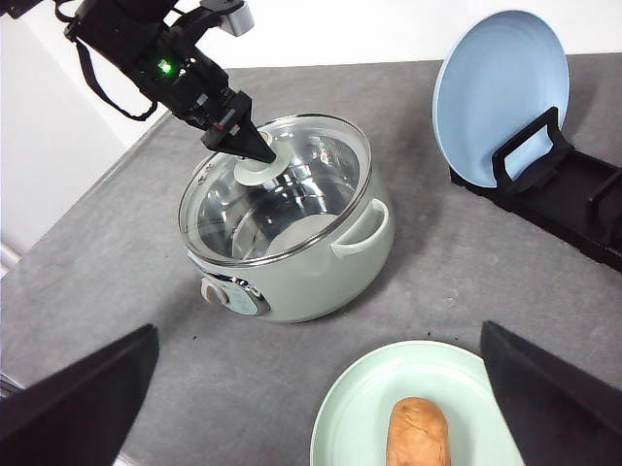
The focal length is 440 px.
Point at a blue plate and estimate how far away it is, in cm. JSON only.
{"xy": [503, 73], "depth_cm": 52.5}
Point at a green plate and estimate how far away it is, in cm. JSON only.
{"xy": [434, 371], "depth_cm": 43.5}
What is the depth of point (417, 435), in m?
0.363
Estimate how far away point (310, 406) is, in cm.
46.4
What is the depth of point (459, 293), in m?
0.492
